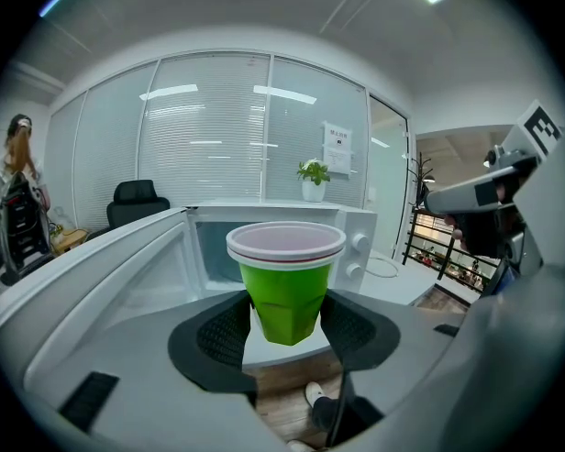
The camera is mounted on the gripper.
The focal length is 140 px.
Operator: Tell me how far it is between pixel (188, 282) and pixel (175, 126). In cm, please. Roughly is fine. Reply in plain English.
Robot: distance from pixel (188, 282) to pixel (175, 126) is roughly 147 cm
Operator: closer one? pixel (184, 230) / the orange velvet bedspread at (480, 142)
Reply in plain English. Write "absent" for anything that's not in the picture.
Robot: absent
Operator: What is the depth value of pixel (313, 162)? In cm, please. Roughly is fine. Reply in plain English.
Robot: Pixel (313, 162) is at a depth of 47 cm.
